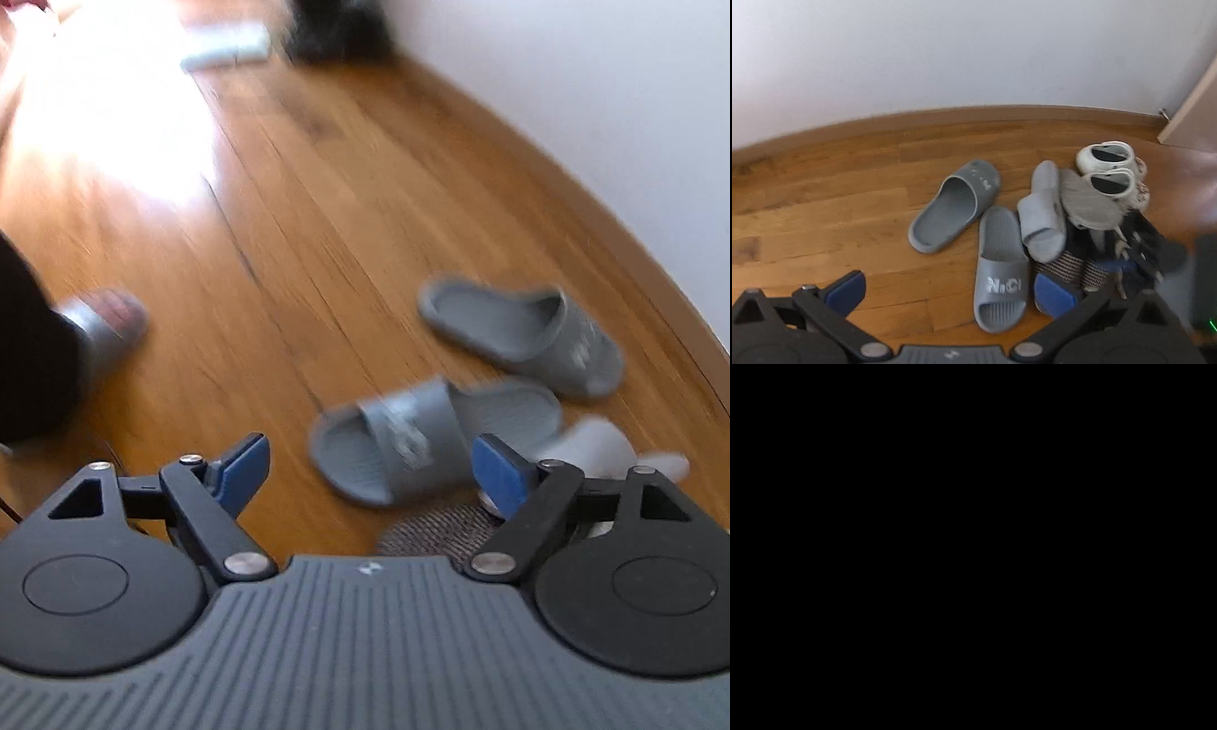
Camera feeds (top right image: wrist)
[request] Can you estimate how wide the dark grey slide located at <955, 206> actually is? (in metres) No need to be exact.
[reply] 0.09 m
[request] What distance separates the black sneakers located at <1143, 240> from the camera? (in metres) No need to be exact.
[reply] 0.44 m
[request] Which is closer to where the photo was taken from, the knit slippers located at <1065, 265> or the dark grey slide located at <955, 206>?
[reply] the knit slippers
